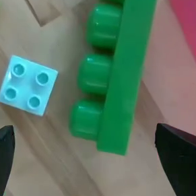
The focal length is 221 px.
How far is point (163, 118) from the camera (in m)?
0.169
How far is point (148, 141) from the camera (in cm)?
17.0
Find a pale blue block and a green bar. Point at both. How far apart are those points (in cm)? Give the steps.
Pale blue block: pixel (27, 86), depth ≈ 14.3 cm
Green bar: pixel (114, 60), depth ≈ 13.4 cm
Offset in the image plane ≈ 5.7 cm
Depth offset = 14.3 - 13.4 = 0.9 cm
Total distance = sqrt(offset in the image plane^2 + depth offset^2) = sqrt(5.7^2 + 0.9^2) = 5.8 cm
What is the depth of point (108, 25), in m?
0.136
